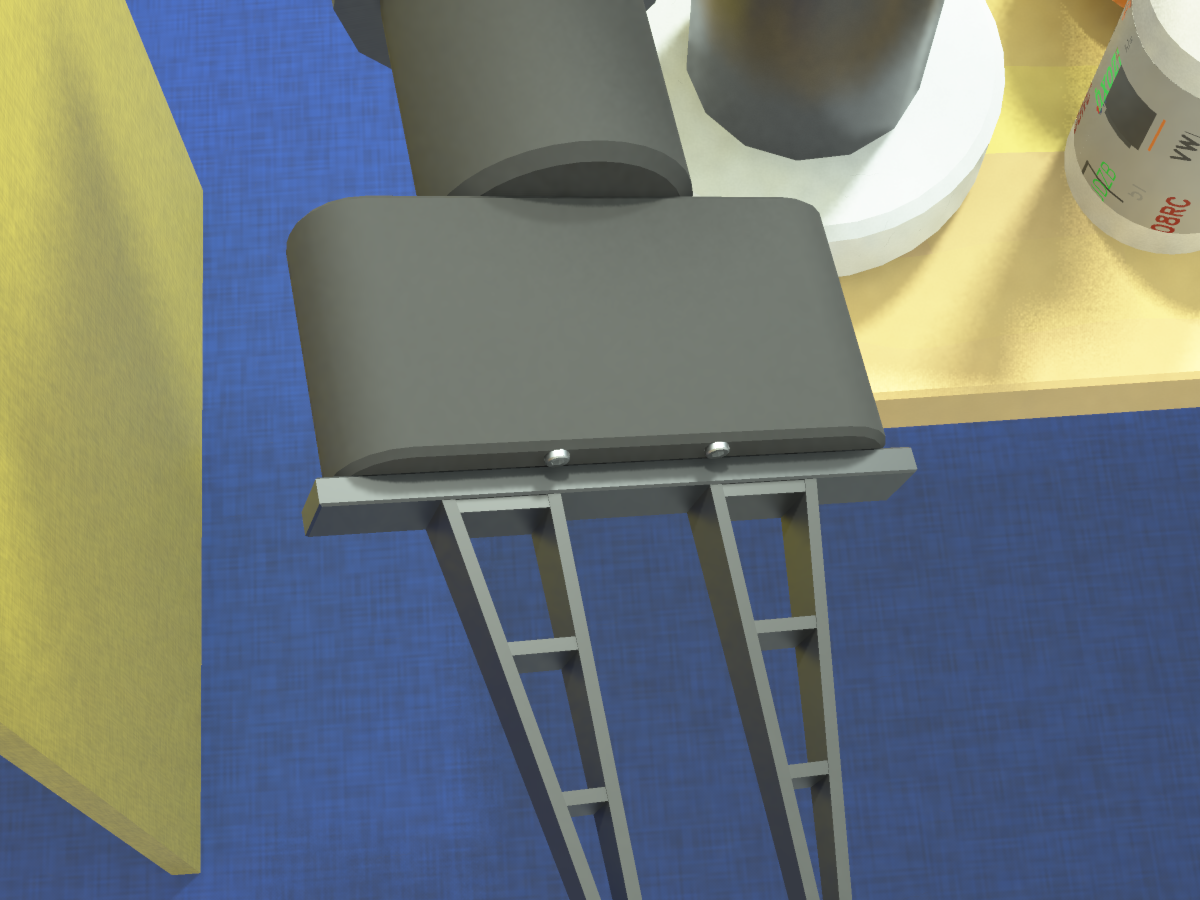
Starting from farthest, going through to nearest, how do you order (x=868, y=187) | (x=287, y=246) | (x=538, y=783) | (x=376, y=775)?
(x=376, y=775) > (x=868, y=187) > (x=287, y=246) > (x=538, y=783)

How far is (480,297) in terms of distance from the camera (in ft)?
1.232

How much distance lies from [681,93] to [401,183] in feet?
3.095

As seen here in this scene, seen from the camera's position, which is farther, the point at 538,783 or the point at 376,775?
the point at 376,775

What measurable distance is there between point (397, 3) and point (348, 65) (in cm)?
120.4

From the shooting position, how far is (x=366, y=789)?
137.2 centimetres

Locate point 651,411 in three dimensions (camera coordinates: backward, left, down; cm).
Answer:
(-37.6, -1.0, -0.8)

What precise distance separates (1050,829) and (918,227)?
838mm

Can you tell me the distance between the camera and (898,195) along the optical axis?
614mm

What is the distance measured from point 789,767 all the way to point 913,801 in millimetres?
1041

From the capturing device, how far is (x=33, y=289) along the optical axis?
1.016 meters

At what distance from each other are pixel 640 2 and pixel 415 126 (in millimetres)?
58

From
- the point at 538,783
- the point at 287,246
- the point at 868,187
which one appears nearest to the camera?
the point at 538,783

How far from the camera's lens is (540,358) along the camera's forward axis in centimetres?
37.3

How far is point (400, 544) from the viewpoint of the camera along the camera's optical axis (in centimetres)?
143.8

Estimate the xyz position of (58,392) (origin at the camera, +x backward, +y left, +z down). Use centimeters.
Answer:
(-105.3, 29.8, -3.2)

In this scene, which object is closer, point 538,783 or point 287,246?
point 538,783

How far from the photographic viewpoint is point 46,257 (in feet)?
3.436

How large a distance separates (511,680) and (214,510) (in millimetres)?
1131

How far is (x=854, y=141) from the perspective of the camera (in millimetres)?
612

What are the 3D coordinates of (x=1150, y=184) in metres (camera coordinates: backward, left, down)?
(-0.610, -0.175, -0.085)

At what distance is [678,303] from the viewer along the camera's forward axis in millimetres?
390
